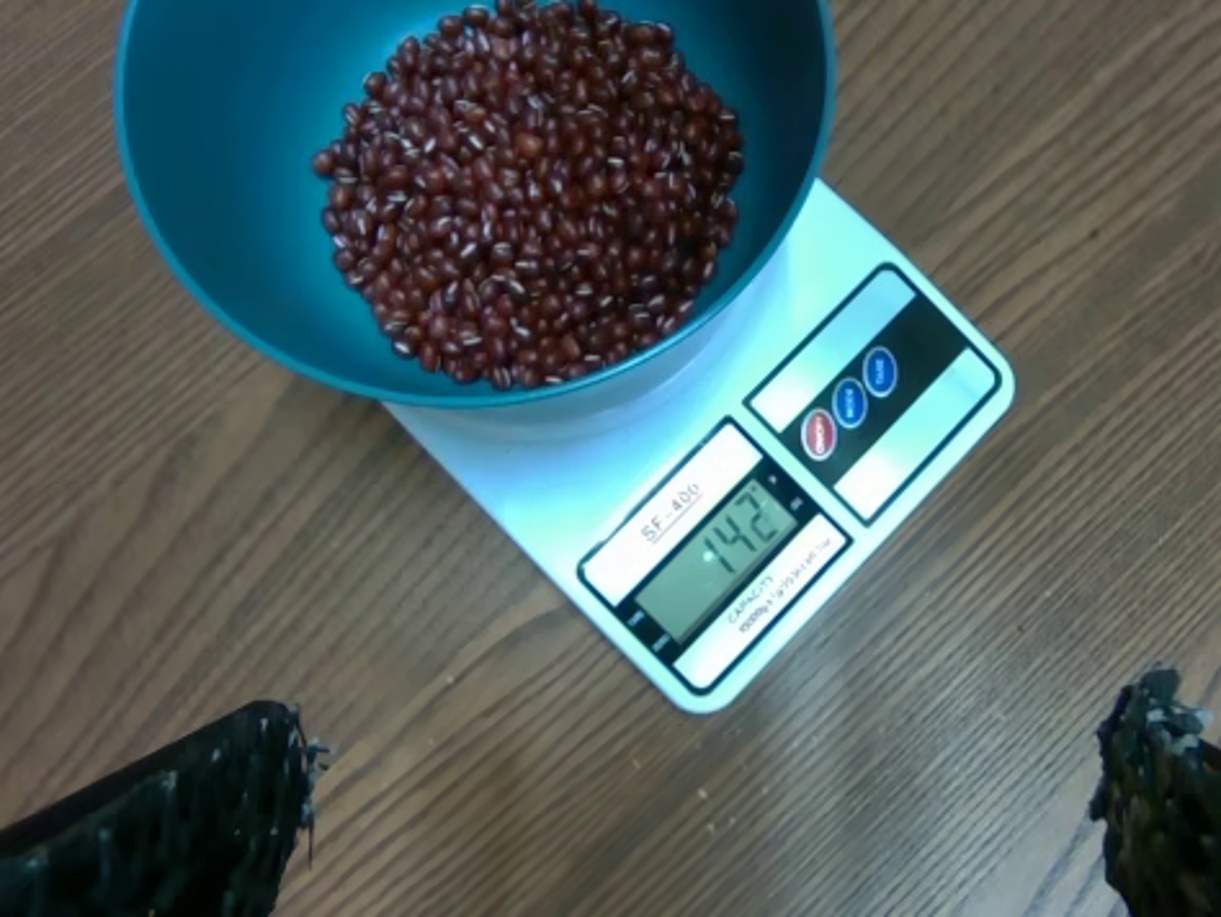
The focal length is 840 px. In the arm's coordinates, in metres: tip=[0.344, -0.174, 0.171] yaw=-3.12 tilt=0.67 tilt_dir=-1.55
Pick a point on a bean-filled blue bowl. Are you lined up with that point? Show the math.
Bean-filled blue bowl: at (243, 63)
Going straight down, the gripper lands at: (709, 678)
Error right in the picture ≈ -0.128 m
Error up in the picture ≈ 0.164 m
Picture right, in the arm's axes = (cos(yaw), sin(yaw)) = (cos(-3.12), sin(-3.12)) = (-1.000, -0.022)
Picture up, in the arm's axes = (-sin(yaw), cos(yaw)) = (0.022, -1.000)
Move = error right · picture right + error up · picture up = -0.128 · (-1.000, -0.022) + 0.164 · (0.022, -1.000) = (0.132, -0.161) m
New position = tip + move = (0.344, -0.174) + (0.132, -0.161) = (0.476, -0.335) m
Distance to move = √(0.132² + (-0.161)²) = 0.208 m
Lined up (within 0.02 m)? 0.208 ≥ 0.02, so no
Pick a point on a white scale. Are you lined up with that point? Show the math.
White scale: at (701, 482)
Going straight down, the gripper lands at: (709, 678)
Error right in the picture ≈ -0.003 m
Error up in the picture ≈ 0.059 m
Picture right, in the arm's axes = (cos(yaw), sin(yaw)) = (cos(-3.12), sin(-3.12)) = (-1.000, -0.022)
Picture up, in the arm's axes = (-sin(yaw), cos(yaw)) = (0.022, -1.000)
Move = error right · picture right + error up · picture up = -0.003 · (-1.000, -0.022) + 0.059 · (0.022, -1.000) = (0.004, -0.059) m
New position = tip + move = (0.344, -0.174) + (0.004, -0.059) = (0.348, -0.233) m
Distance to move = √(0.004² + (-0.059)²) = 0.059 m
Lined up (within 0.02 m)? 0.059 ≥ 0.02, so no
